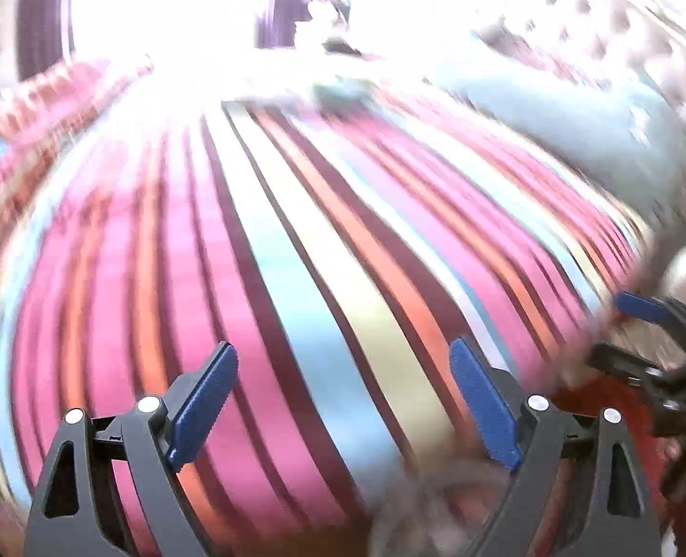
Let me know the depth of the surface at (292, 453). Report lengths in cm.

~13.4 cm

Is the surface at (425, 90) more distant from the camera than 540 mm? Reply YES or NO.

YES

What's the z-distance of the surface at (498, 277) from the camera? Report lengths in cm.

~22.4 cm

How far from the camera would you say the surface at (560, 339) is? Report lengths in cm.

~19.8 cm

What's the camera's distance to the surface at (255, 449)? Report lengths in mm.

~132 mm

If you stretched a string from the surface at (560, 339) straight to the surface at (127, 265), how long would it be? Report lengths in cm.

~36.1 cm

